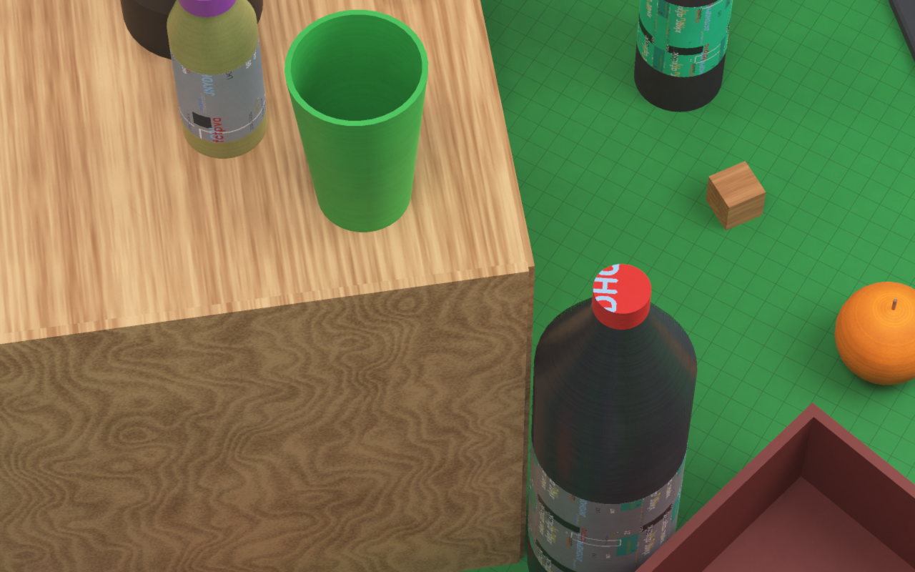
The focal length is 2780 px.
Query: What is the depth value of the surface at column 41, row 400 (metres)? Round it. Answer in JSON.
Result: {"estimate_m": 1.4}
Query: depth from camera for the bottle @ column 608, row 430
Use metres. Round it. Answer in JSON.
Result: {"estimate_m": 1.5}
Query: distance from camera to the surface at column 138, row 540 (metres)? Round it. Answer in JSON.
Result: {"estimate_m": 1.6}
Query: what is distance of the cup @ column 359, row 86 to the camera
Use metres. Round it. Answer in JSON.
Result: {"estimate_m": 1.4}
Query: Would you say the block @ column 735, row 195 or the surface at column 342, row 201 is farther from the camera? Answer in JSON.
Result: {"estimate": "block @ column 735, row 195"}
